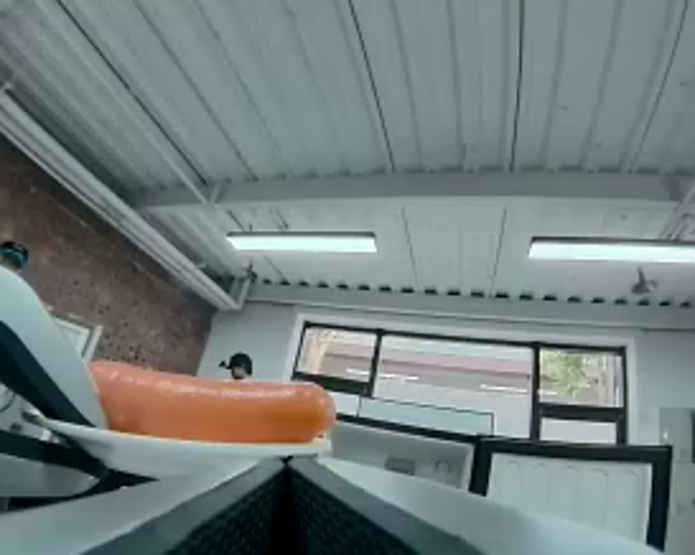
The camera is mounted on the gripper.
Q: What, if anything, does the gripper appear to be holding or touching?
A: It appears to be holding an orange sausage-like object.
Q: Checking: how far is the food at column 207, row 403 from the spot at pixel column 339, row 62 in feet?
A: 6.7
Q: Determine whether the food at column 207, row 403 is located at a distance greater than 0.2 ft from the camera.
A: yes
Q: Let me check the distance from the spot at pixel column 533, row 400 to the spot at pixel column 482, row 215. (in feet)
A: 7.3
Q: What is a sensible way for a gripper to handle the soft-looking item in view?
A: Grip gently, without squeezing hard
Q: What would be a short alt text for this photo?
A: Sausage-like item in gripper, below metal ceiling
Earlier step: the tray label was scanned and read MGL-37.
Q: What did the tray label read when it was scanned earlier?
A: MGL-37
